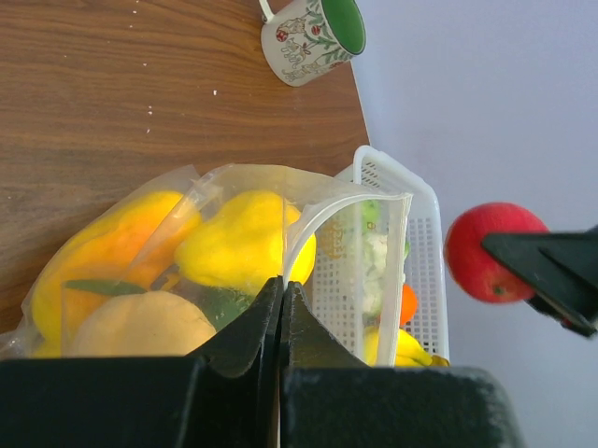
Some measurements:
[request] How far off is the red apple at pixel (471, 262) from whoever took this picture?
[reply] 26.7 centimetres
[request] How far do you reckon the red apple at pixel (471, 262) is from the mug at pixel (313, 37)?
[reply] 34.8 centimetres
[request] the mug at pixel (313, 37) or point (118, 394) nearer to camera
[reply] point (118, 394)
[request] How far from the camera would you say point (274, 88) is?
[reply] 51.6 centimetres
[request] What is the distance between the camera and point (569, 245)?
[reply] 23.9 centimetres
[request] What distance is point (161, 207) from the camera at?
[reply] 26.3 centimetres
